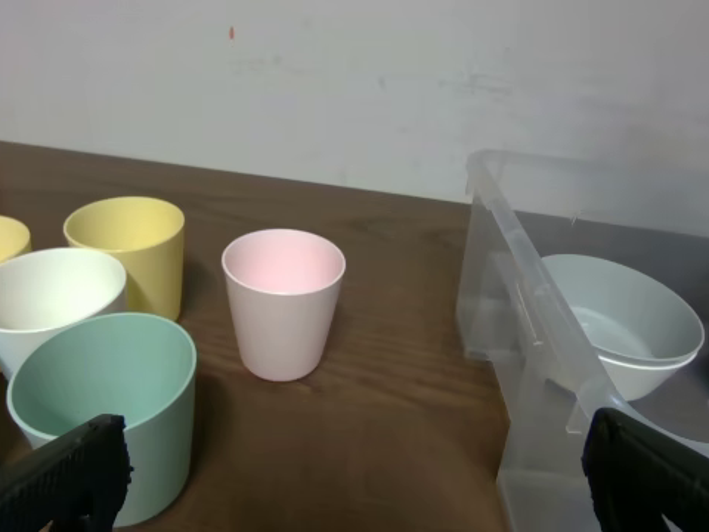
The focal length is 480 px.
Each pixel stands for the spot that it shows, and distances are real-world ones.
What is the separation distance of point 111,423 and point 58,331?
17.0 centimetres

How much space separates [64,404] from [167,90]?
45.6 cm

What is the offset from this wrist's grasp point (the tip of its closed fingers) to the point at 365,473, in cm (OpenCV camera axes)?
(0.9, 8.6, 18.2)

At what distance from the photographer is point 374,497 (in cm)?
26.5

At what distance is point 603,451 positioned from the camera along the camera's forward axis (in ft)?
0.26

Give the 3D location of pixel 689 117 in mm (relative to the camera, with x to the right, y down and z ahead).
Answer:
(370, -164, 530)

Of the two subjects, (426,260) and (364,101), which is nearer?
(426,260)

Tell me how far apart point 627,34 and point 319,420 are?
0.49 metres

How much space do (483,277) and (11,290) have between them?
294mm

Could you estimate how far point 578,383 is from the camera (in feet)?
0.53

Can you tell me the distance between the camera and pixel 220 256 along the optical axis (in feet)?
1.50

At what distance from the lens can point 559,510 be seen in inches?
8.05

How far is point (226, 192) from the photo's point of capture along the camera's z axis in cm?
57.4

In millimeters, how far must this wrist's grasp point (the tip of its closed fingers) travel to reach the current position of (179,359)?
168

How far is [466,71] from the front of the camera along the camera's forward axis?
533mm

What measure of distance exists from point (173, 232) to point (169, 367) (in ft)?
0.43

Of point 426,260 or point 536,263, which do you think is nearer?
point 536,263

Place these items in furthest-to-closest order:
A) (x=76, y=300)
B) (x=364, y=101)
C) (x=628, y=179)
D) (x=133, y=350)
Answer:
(x=364, y=101) → (x=628, y=179) → (x=76, y=300) → (x=133, y=350)

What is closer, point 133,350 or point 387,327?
point 133,350

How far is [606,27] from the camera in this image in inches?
19.52

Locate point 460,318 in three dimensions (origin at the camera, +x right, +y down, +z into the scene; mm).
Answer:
(87, 43, 398)

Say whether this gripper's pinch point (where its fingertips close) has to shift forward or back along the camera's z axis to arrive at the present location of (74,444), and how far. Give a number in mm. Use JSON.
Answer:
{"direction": "back", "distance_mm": 17}

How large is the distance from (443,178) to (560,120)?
0.14m

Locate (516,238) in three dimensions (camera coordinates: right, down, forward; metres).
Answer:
(0.084, -0.014, 0.250)

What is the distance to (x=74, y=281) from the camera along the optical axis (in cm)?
29.1

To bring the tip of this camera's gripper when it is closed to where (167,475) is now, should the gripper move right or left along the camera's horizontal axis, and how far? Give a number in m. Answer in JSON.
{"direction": "left", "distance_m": 0.089}

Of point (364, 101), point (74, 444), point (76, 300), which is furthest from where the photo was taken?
point (364, 101)
